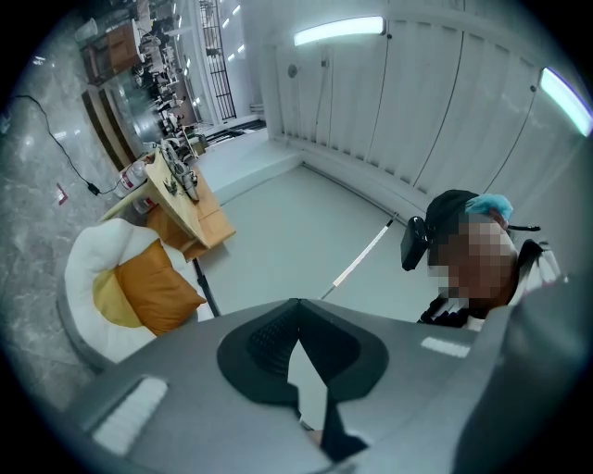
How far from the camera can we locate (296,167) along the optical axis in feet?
7.55

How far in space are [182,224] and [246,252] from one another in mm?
647

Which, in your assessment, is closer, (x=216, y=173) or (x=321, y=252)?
(x=321, y=252)

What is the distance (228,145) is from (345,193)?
2965mm

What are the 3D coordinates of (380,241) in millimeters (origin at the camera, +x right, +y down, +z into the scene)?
(842, 73, 1336)

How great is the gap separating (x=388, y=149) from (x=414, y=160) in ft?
1.12

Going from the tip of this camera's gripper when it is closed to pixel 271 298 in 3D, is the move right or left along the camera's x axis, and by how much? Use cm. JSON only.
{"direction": "left", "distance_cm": 23.1}

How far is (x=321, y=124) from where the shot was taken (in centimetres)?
186.5

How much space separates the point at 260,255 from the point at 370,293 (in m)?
1.04

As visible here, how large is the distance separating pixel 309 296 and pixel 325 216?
0.90 meters

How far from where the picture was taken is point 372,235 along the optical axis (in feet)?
4.54

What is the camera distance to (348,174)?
5.934 feet

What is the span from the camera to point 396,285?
1052 millimetres

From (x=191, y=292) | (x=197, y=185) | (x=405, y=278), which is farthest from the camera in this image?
(x=197, y=185)

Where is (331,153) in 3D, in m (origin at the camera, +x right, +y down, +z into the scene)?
(0.494, -1.262, 1.967)

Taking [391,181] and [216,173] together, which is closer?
[391,181]

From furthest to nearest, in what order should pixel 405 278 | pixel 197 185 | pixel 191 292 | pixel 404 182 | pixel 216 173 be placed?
pixel 216 173 > pixel 197 185 > pixel 404 182 > pixel 405 278 > pixel 191 292

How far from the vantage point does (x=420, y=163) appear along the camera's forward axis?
1.18 m

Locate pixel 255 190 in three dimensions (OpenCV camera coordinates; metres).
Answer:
(-0.647, -0.647, 1.947)

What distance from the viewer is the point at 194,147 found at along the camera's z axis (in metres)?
2.07

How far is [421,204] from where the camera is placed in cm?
129.4

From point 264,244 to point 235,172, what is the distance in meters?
1.29

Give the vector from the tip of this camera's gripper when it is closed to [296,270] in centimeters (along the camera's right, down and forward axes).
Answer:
(-3.8, 26.8, 109.0)

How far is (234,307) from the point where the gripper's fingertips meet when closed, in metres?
1.20

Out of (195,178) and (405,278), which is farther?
(195,178)

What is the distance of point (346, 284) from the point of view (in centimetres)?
109.8

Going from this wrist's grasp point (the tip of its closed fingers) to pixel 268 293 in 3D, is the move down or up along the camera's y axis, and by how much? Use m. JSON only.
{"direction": "down", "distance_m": 0.434}
